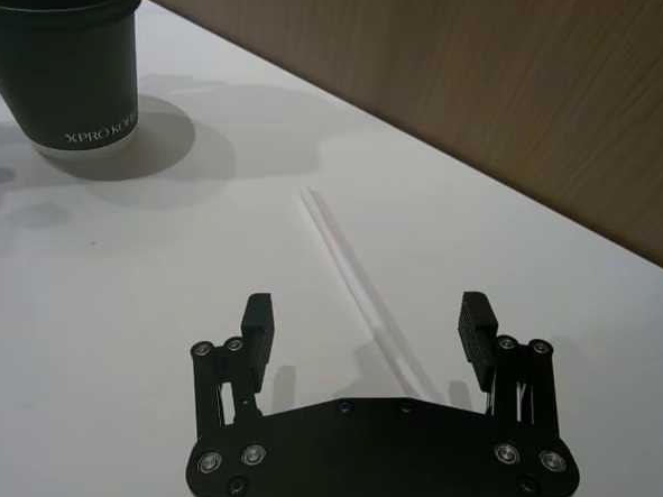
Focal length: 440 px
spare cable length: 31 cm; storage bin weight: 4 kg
Need to know how much deeper the spot at (x=116, y=321) is than the spot at (x=166, y=470). Answer in millimetres.

37 mm

Please tell me the depth of the straw located at (x=339, y=259) as seen from the camera. Answer in millimetres.

258 mm

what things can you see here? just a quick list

dark cup, thin white stick, white surface, wood-grain panel, black gripper

Quick check: how far is the spot at (x=146, y=432) from the straw located at (x=339, y=259)? Answer in millimetres.

131 mm

Quick one: the spot at (x=21, y=81) or the spot at (x=205, y=61), which is farther out from the camera?

the spot at (x=205, y=61)

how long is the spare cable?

the spare cable is 31 cm long.

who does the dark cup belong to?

i can't tell who owns it from the photo.

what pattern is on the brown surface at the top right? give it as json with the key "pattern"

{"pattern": "wood grain"}

